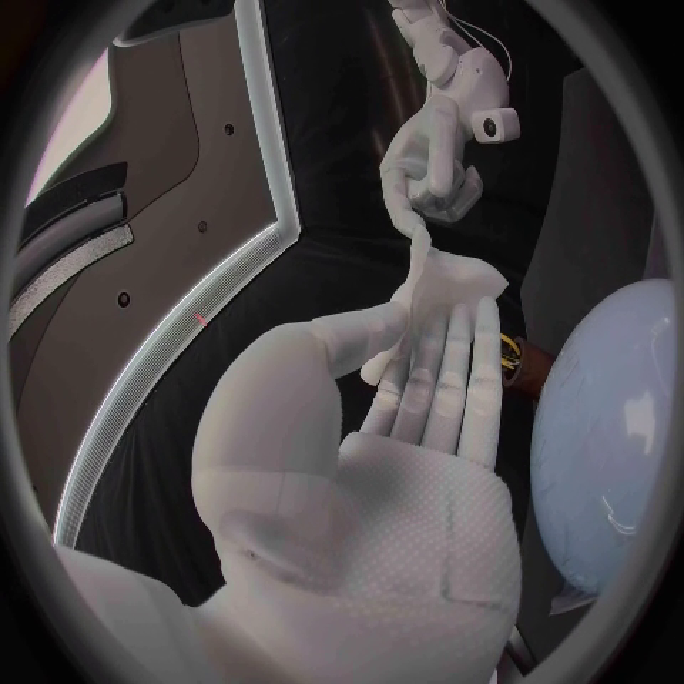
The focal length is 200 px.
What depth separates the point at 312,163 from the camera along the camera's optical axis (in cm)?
117.7

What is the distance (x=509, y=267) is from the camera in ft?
2.769

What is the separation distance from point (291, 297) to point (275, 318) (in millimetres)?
159

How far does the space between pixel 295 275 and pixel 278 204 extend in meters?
0.543

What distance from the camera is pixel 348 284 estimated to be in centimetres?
112.8

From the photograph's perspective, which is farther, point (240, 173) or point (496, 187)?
point (240, 173)

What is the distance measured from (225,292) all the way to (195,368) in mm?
498

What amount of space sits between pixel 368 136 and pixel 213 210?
102.5 cm

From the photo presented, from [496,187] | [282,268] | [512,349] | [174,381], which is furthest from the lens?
[282,268]

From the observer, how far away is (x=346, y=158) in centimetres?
103.2

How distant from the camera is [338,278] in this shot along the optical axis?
1.171 meters

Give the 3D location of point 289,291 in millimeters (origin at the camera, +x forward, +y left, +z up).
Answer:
(1194, 346, 269)

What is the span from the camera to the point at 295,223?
1.534 metres

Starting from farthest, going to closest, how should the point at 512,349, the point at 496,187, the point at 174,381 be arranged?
the point at 174,381 > the point at 496,187 > the point at 512,349

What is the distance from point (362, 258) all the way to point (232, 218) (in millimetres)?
931

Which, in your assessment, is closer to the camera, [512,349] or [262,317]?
[512,349]

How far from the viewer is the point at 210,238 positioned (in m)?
1.015

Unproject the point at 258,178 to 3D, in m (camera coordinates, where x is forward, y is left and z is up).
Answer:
(1.127, 0.618, 0.957)

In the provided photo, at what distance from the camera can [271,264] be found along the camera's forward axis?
1443mm

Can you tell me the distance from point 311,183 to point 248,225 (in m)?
0.546

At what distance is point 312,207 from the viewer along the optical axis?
1.433m

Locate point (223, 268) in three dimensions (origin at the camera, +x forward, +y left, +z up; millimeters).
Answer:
(1163, 849, 423)

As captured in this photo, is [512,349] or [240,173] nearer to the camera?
[512,349]
